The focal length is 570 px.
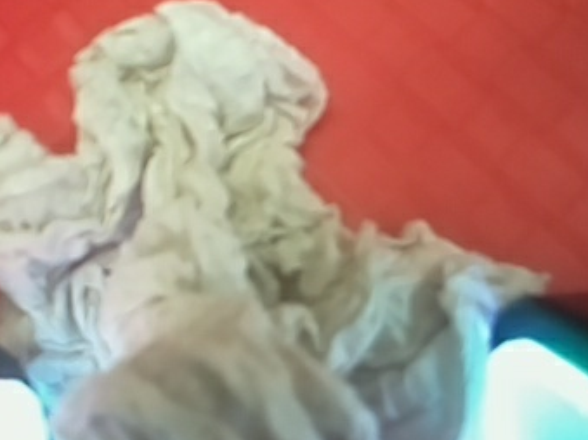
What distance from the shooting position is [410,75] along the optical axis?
73mm

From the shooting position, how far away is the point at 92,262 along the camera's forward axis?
0.219 ft

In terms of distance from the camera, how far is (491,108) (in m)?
0.07

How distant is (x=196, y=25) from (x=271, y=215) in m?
0.03

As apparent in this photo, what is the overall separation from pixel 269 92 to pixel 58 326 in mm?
38

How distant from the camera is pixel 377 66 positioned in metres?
0.07

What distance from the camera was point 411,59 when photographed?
0.240ft

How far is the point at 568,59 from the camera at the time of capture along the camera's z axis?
0.07 metres

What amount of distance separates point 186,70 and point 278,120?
13 millimetres

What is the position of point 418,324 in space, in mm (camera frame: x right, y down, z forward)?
(14, 12, 67)

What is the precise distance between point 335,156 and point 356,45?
1.5 centimetres

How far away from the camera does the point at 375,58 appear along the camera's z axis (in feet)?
0.24

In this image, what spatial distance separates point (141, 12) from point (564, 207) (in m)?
0.06

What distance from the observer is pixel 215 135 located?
0.07 meters

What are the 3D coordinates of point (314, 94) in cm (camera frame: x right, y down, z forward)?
(0.3, -1.6, 7.2)

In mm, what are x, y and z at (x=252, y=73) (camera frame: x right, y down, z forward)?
(-5, -18, 71)

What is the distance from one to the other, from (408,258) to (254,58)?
0.103 feet

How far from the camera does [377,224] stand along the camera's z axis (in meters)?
0.07
